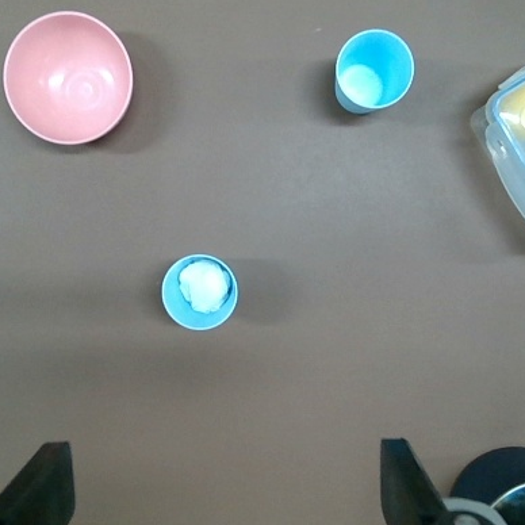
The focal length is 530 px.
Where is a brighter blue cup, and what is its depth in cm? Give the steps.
Pixel: (375, 61)
Edges: (374, 29), (374, 110)
Size in pixels = 110 - 29 = 81 px
Physical size: about 8.9 cm
Depth = focal length * physical size / size in pixels = 530 * 8.9 / 81 = 58.2 cm
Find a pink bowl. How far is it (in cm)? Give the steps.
Pixel: (68, 75)
Edges: (68, 11), (68, 144)
Size in pixels = 144 - 11 = 133 px
Physical size: about 13.4 cm
Depth = focal length * physical size / size in pixels = 530 * 13.4 / 133 = 53.4 cm
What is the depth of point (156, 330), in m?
0.61
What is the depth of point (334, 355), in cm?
61.3
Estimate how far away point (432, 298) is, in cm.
60.8
